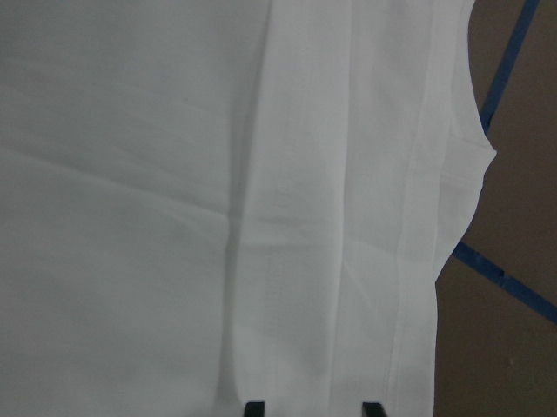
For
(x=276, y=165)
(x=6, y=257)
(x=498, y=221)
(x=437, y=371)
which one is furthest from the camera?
(x=498, y=221)

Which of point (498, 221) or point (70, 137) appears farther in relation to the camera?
point (498, 221)

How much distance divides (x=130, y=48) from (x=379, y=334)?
17.3 cm

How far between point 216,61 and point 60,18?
0.064 m

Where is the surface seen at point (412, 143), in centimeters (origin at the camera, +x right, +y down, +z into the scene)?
(7.2, -3.4, 21.8)

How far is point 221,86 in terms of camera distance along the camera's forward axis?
0.181 m

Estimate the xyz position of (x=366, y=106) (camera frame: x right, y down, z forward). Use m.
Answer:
(0.046, -0.053, 0.211)

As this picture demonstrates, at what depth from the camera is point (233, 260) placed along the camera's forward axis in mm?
179

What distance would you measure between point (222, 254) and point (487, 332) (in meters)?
0.163

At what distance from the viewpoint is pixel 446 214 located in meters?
0.220

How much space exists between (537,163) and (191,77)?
219mm

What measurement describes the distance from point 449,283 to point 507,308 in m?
0.045

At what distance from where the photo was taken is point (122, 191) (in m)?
0.166

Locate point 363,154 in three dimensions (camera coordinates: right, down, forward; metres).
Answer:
(0.043, -0.027, 0.207)

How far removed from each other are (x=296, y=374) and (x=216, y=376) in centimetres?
3.6

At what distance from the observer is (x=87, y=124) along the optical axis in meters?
0.162

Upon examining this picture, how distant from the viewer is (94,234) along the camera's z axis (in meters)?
0.161

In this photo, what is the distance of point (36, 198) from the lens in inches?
6.11

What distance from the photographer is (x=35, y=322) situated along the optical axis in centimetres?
15.2

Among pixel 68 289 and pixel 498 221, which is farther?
pixel 498 221

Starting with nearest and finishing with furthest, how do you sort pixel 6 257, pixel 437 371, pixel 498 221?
pixel 6 257
pixel 437 371
pixel 498 221

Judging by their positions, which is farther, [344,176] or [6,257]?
[344,176]

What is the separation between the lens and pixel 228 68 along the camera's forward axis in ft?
0.601
